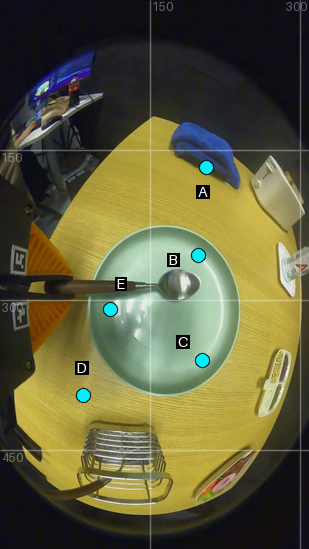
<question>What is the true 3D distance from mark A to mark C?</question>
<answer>14.8in</answer>
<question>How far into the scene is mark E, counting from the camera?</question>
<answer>7.3in</answer>
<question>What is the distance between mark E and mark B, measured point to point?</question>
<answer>6.1in</answer>
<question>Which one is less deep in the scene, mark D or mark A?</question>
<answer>mark D</answer>
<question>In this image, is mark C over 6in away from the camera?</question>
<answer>yes</answer>
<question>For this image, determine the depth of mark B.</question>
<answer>9.1in</answer>
